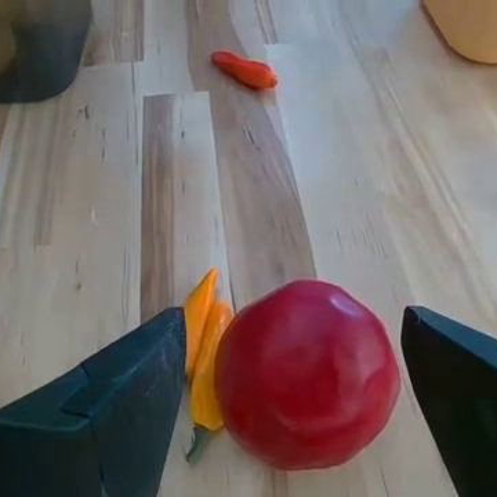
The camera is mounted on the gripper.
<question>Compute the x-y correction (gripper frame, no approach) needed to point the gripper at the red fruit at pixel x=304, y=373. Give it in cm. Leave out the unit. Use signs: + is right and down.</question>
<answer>[0.3, 3.0]</answer>
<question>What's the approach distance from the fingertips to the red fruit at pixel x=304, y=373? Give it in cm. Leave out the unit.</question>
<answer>2.3</answer>
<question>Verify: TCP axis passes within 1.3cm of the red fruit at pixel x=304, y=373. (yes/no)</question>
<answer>No</answer>
